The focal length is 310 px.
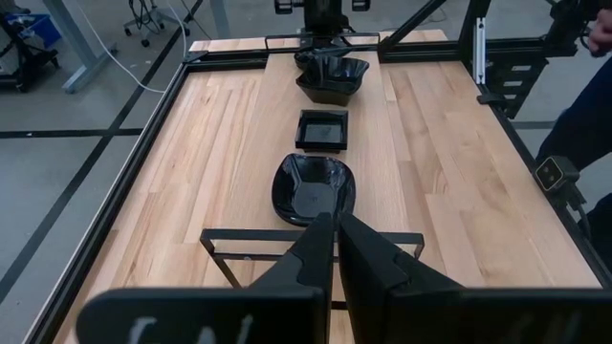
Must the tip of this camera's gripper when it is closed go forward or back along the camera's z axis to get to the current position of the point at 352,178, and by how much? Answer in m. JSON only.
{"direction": "forward", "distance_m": 0.217}

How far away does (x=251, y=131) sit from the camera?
425mm

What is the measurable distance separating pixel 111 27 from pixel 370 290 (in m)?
4.03

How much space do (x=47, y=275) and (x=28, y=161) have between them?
0.94 meters

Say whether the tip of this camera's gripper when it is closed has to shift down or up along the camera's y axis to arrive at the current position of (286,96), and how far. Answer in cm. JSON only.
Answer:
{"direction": "up", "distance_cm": 14.1}

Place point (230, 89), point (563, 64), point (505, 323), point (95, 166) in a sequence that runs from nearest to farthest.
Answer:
point (505, 323) → point (230, 89) → point (95, 166) → point (563, 64)

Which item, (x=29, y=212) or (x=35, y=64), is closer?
(x=29, y=212)

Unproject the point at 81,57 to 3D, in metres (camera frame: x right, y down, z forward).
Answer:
(-1.875, -0.969, 2.533)

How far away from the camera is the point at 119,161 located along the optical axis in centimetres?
185.6

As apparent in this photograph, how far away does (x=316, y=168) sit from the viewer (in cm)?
33.8

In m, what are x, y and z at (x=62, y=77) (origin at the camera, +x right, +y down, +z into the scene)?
(-2.059, -0.814, 2.565)

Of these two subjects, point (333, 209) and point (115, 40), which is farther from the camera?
point (115, 40)

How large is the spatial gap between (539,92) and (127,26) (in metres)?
3.62

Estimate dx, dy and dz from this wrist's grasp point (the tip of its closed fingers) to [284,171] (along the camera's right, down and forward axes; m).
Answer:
(-0.036, -0.023, 0.228)

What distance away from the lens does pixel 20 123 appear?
2171mm

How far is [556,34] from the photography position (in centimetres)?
76.2

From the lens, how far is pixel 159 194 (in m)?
0.55

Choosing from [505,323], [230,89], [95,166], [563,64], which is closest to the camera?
[505,323]

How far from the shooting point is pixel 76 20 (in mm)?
2412

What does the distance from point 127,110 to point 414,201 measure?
230.5 cm

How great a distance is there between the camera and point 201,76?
81.5 cm

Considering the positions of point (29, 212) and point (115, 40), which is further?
point (115, 40)

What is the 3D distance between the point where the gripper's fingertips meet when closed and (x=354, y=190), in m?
0.21

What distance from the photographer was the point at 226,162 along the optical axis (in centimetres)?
59.6

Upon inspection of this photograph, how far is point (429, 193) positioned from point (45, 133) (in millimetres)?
2552

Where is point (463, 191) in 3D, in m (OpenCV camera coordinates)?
(0.262, 0.028, 0.522)

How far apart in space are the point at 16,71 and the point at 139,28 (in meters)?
1.07
